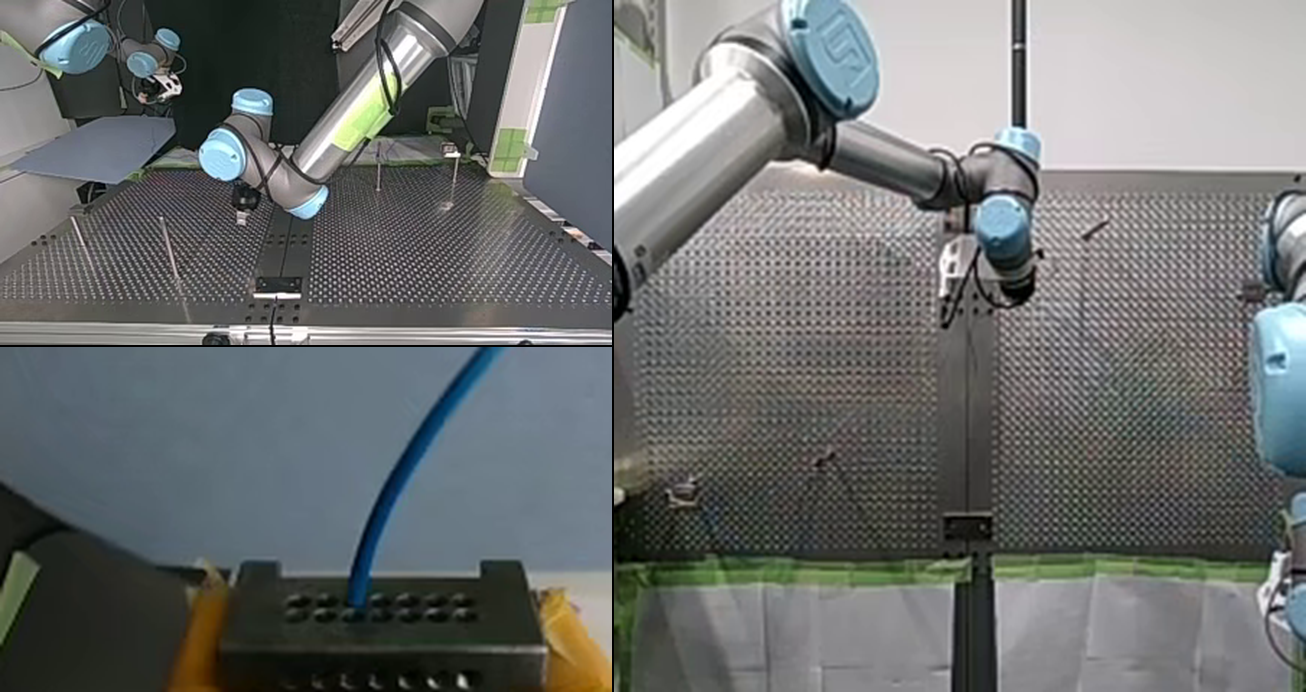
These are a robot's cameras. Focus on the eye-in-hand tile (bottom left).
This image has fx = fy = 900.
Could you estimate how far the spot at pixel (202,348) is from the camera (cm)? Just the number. 56.4
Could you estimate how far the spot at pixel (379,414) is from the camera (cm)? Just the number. 60.4
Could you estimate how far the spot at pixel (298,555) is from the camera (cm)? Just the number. 81.7
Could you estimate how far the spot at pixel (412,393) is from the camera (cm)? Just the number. 57.9
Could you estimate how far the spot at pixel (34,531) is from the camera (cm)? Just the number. 83.8
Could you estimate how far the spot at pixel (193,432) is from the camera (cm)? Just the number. 65.4
